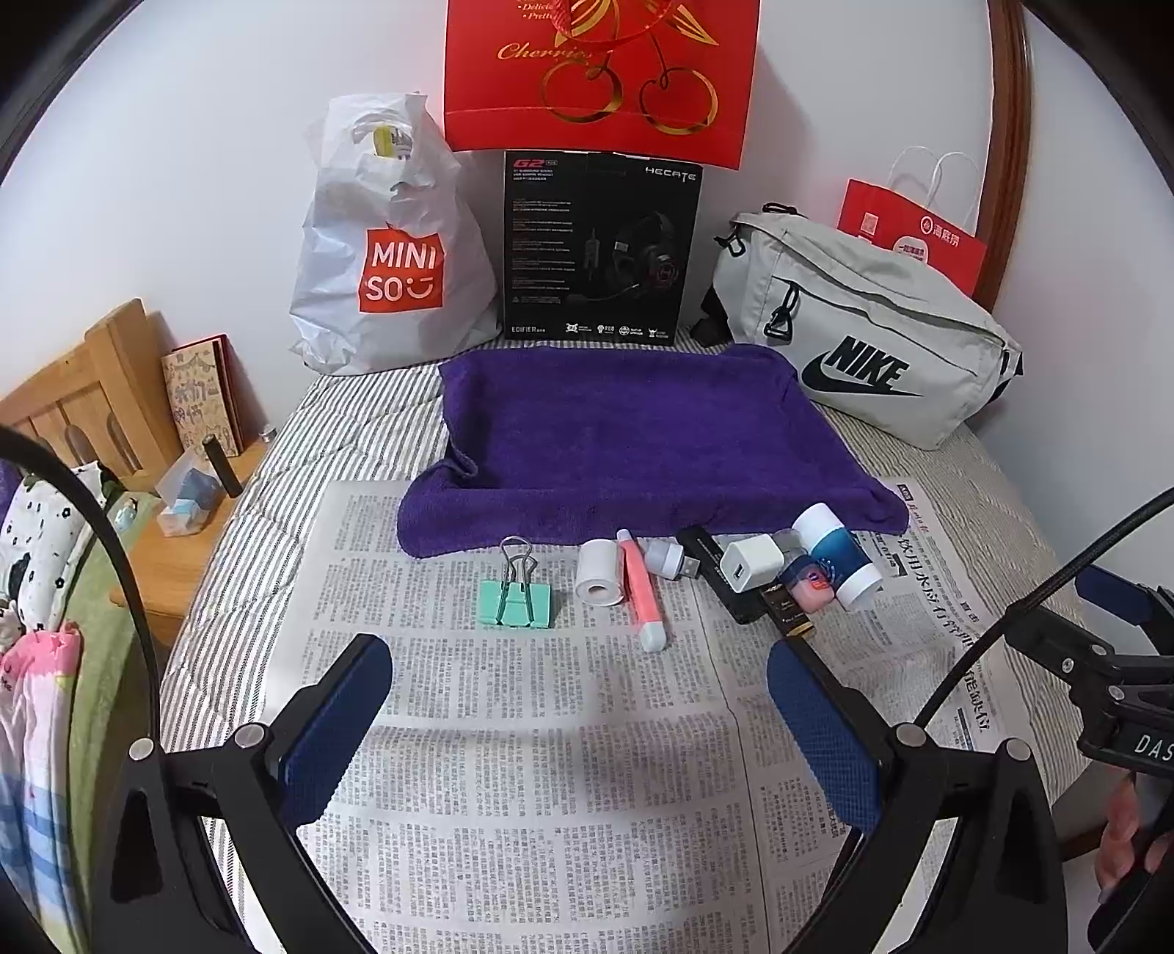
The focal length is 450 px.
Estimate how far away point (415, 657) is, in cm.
23.8
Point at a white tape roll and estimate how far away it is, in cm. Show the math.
Pixel: (599, 573)
Opposite edges: (599, 539), (599, 606)
Apparent span = 606 - 539 = 67 px
Actual span ≈ 4.1 cm
Depth = focal length * actual span / apparent span = 450 * 4.1 / 67 = 27.5 cm
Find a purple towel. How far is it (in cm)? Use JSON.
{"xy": [632, 434], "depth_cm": 38.5}
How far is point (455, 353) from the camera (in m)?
0.48
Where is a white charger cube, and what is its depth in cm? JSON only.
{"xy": [750, 562], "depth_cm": 25.3}
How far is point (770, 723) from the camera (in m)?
0.21
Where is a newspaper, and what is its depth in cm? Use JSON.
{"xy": [529, 734], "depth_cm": 20.8}
